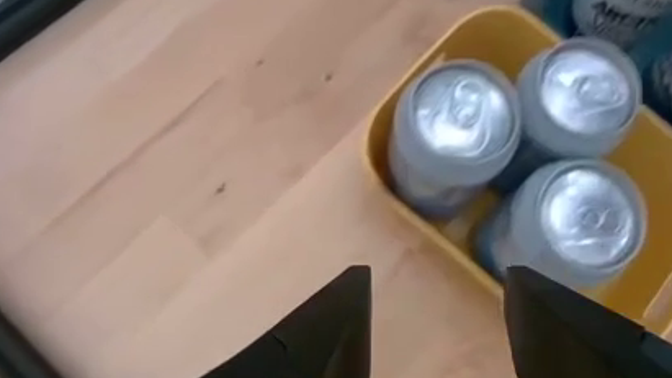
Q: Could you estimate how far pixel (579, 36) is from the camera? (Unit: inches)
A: 13.8 inches.
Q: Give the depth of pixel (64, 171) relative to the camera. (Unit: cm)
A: 37.8 centimetres.
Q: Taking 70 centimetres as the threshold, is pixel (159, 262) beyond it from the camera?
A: No.
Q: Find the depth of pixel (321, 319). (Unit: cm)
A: 7.9 centimetres.
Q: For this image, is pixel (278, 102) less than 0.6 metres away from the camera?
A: Yes.
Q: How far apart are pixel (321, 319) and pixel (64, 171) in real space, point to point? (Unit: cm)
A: 35.0 centimetres.
